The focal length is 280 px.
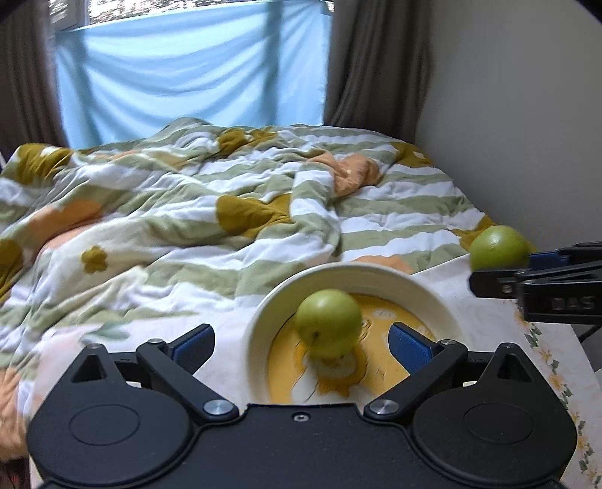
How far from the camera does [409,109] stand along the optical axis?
43.57 inches

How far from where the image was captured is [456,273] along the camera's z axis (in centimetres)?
32.3

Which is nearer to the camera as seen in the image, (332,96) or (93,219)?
(93,219)

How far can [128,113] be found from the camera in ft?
3.282

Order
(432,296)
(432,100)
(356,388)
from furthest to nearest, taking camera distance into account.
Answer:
1. (432,100)
2. (432,296)
3. (356,388)

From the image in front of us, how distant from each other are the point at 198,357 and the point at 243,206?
51.1cm

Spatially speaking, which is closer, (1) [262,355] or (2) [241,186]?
(1) [262,355]

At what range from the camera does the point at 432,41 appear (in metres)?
0.836

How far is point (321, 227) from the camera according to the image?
54.3 centimetres

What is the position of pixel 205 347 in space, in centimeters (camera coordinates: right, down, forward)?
(-4.5, 4.0, 12.3)

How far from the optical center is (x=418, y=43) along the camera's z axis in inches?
34.18

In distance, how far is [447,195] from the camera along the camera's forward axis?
0.755m

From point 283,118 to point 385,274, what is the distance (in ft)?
4.110

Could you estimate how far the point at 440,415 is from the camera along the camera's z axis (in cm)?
5.3

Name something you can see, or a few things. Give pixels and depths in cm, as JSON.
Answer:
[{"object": "rumpled blanket", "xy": [187, 210], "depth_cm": 58.1}, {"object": "green fruit", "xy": [328, 318], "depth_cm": 20.2}, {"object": "desk", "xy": [489, 320], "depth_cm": 26.6}, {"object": "cream bowl", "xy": [263, 320], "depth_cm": 22.1}, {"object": "light blue sheet", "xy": [187, 75], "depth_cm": 98.2}]

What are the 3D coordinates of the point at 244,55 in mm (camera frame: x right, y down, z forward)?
(-255, -928, 992)

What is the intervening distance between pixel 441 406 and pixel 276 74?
1397mm

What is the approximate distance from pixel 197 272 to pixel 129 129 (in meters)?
1.053
